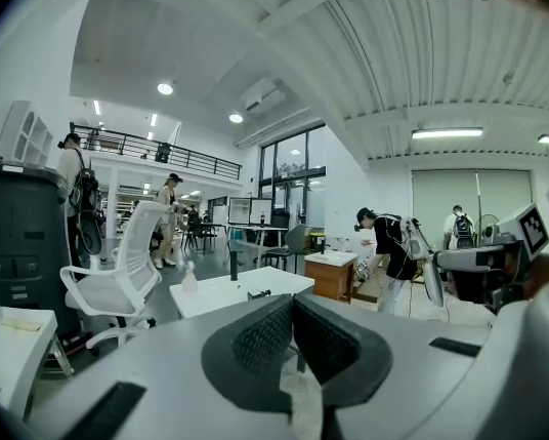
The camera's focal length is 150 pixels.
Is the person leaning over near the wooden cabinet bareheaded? No, they're wearing something dark on their head.
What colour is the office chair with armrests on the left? The office chair on the left is white.
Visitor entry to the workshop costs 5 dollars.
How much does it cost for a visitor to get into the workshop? 5 dollars
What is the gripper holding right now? The gripper doesn't appear to be holding anything.
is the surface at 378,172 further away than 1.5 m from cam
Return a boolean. True
